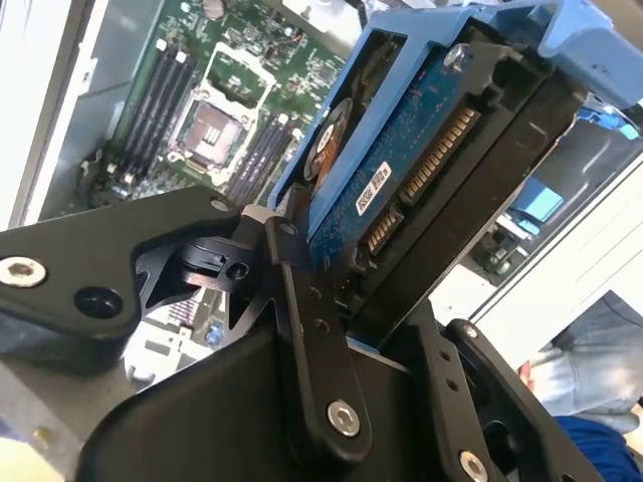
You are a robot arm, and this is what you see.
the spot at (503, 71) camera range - 0.082 metres
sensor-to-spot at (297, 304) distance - 0.083 metres
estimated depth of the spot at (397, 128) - 0.107 metres
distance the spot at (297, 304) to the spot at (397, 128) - 0.056 metres
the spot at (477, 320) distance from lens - 0.396 metres
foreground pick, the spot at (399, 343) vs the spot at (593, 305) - the spot at (399, 343)
